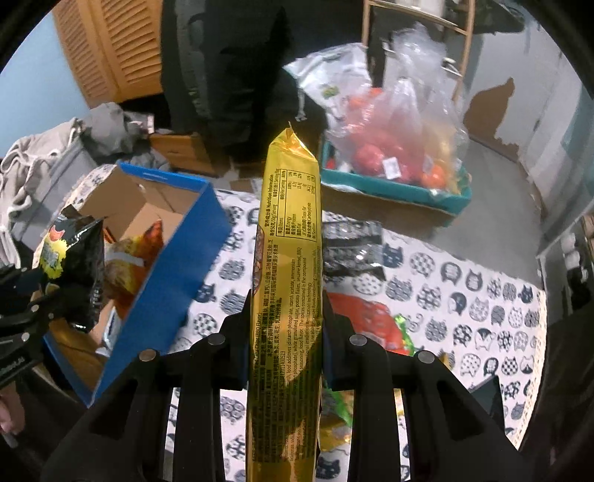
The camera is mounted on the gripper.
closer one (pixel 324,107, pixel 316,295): pixel 316,295
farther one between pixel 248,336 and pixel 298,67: pixel 298,67
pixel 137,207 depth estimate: 382 mm
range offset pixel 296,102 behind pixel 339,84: 69 mm
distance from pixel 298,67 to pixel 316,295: 472 mm
